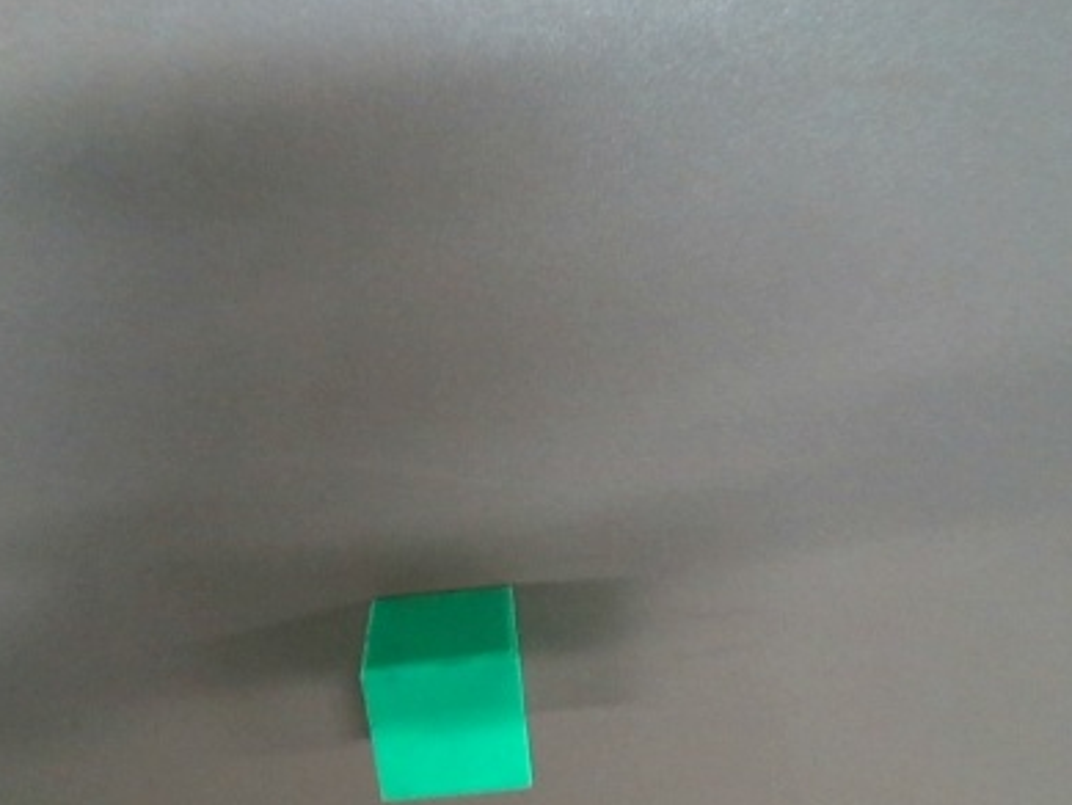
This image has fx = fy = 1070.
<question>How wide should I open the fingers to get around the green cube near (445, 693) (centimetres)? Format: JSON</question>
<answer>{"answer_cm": 3.6}</answer>
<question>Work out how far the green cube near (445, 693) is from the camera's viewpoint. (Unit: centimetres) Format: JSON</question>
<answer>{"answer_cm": 23.7}</answer>
